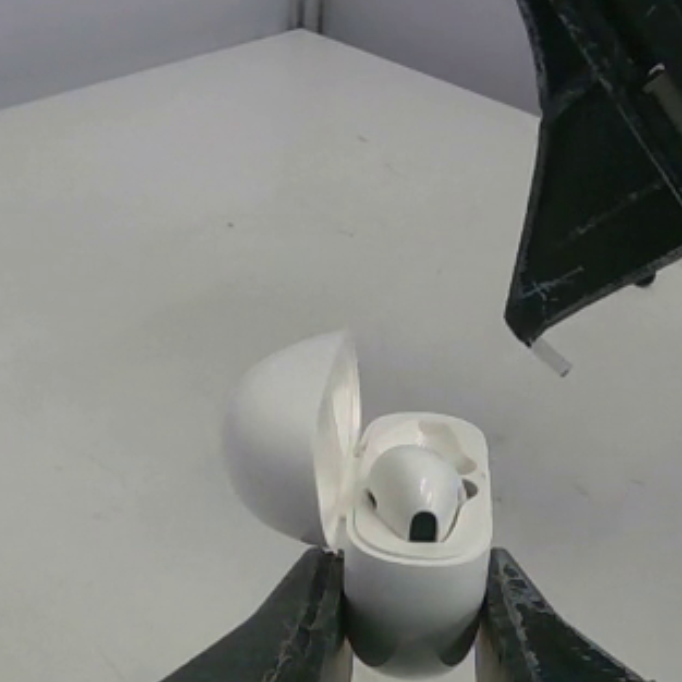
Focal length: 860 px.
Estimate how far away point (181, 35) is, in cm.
75.6
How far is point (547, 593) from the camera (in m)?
0.356
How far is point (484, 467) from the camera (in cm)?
12.8
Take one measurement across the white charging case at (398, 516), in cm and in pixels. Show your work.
Actual size ≈ 5.0 cm
Endpoints: (277, 352), (477, 622)
Size in the image = sqrt((477 - 277)^2 + (622 - 352)^2) = 336 px
